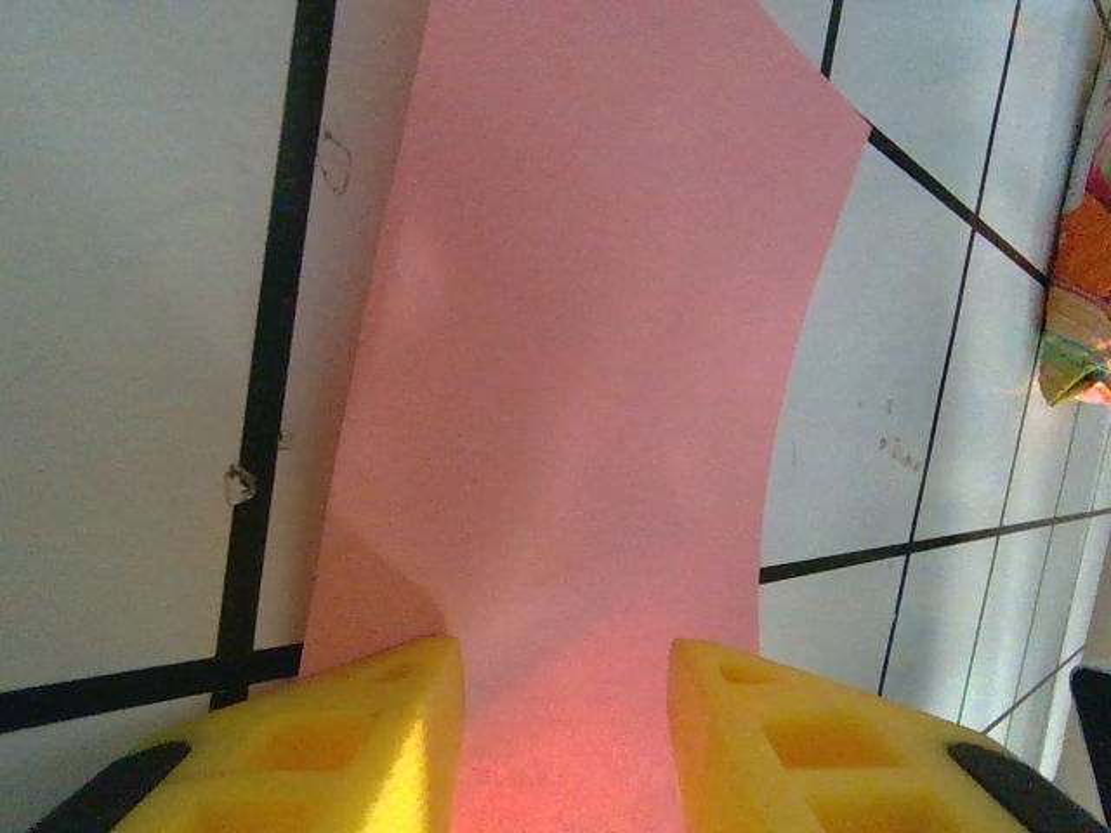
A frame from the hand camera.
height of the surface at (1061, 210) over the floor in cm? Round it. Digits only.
0
